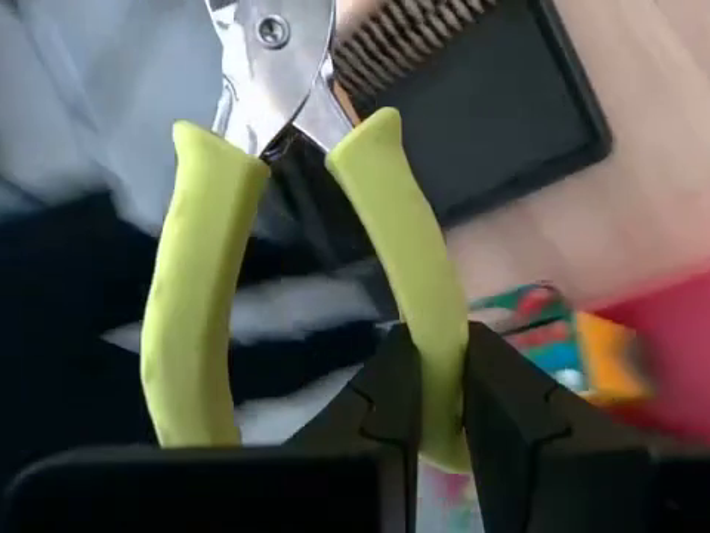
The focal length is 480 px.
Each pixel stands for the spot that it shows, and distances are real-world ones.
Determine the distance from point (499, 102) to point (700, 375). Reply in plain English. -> Around 16.8 cm.
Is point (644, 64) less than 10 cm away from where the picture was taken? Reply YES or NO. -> NO
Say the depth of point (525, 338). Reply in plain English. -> Depth: 17.1 cm.
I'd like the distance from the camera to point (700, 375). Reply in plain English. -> I'd say 21.1 cm.
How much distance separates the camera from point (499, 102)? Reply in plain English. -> 25.2 cm from the camera.
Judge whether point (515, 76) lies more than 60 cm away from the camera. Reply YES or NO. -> NO
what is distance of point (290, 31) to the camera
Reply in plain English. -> Its depth is about 9.4 cm.
